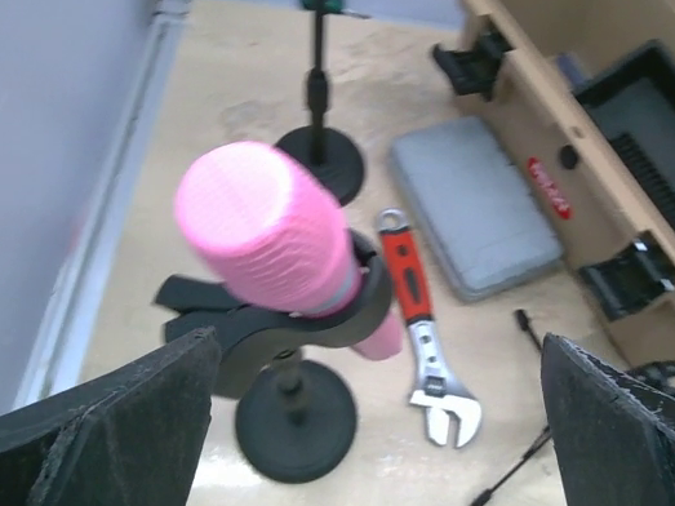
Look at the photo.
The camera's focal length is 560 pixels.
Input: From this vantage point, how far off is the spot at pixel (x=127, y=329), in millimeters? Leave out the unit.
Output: 554
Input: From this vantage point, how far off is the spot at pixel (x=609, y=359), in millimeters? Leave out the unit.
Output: 546
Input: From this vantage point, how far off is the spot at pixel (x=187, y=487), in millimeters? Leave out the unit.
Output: 130
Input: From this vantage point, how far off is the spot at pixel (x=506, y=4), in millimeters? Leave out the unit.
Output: 595
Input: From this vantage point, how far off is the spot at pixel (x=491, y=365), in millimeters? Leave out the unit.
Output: 542
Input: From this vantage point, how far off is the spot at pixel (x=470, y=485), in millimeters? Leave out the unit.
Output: 494
